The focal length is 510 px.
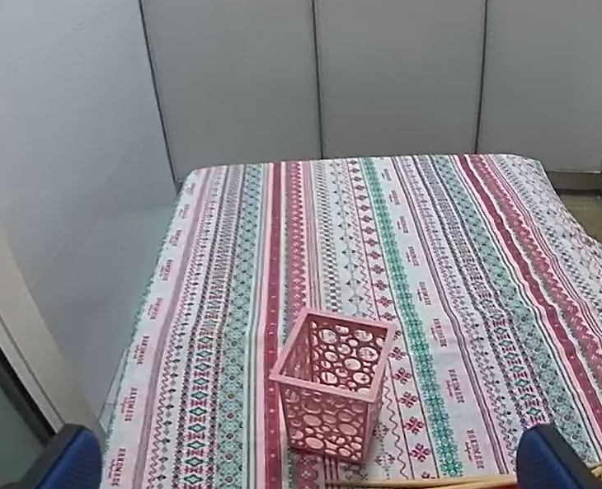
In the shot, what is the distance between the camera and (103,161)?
0.821 metres

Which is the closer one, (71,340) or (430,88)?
(71,340)

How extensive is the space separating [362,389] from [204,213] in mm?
373

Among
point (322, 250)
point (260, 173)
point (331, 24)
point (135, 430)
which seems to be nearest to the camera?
point (135, 430)

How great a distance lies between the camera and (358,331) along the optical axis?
366mm

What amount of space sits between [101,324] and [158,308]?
1.017ft

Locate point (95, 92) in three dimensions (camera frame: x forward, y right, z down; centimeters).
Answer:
(78.5, -34.6, -26.2)

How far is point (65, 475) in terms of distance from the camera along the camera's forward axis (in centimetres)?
8.8

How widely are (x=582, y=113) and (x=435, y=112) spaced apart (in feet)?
1.263

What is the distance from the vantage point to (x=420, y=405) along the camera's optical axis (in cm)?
40.5

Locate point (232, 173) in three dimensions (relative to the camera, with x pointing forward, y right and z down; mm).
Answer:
(771, -104, -109)

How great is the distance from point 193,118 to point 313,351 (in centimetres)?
86.1

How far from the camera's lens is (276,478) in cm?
35.7

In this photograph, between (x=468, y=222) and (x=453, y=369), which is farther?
(x=468, y=222)

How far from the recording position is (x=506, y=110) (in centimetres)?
110.3

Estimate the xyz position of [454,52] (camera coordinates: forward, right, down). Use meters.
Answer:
(1.033, 0.334, -0.430)

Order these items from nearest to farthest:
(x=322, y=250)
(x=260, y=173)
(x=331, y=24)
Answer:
(x=322, y=250)
(x=260, y=173)
(x=331, y=24)

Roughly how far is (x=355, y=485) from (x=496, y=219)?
16.58 inches

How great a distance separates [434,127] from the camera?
3.724ft

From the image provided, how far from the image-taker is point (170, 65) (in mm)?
1049

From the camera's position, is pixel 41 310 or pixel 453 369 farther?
pixel 41 310

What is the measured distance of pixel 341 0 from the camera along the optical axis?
97.5 centimetres

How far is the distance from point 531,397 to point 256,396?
24.5 cm
